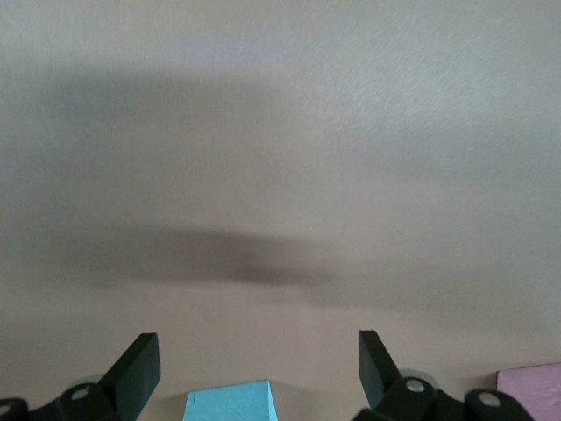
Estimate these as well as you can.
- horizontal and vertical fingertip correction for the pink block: Right: 20.2 cm / down: 8.2 cm
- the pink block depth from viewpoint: 25.4 cm
